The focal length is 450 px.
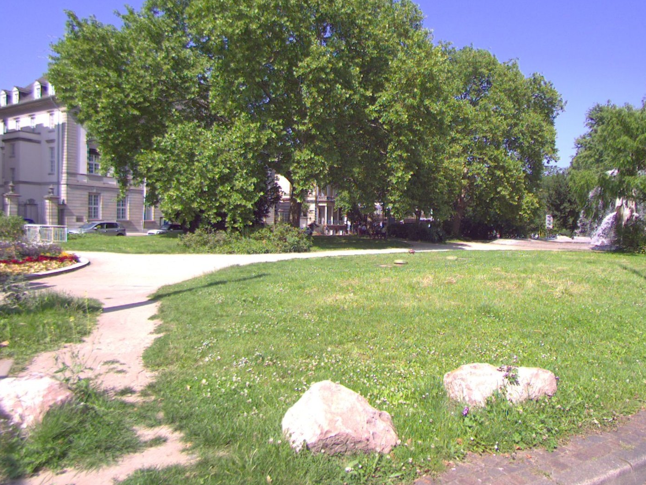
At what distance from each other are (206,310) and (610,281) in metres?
7.86

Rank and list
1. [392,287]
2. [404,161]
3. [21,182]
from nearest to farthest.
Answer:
[392,287] < [404,161] < [21,182]

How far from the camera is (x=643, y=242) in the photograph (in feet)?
85.4

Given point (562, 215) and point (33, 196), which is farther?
point (562, 215)

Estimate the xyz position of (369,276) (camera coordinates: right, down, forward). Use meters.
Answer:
(0.93, 0.64, 8.95)

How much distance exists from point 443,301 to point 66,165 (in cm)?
5291

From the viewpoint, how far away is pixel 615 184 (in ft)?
84.4

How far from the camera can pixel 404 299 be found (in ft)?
21.9

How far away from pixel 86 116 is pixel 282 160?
12.0 m

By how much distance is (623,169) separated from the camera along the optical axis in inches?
1007

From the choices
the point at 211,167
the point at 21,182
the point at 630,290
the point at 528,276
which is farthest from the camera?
the point at 21,182

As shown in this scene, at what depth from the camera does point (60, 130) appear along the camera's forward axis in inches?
1978

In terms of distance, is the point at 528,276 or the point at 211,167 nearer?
the point at 528,276

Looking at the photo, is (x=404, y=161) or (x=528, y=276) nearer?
(x=528, y=276)

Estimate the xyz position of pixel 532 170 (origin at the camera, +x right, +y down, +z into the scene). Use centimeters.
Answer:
(2203, -730, 4635)

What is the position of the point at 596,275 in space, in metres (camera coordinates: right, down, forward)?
(5.96, 0.70, 9.54)

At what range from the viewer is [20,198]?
51.4 m

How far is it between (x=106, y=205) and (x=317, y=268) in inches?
1940

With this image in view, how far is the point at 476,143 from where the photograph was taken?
134 feet

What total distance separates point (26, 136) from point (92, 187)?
28.7ft

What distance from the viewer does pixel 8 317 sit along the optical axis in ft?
19.1

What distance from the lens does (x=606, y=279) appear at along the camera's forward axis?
9346mm

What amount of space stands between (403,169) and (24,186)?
1802 inches
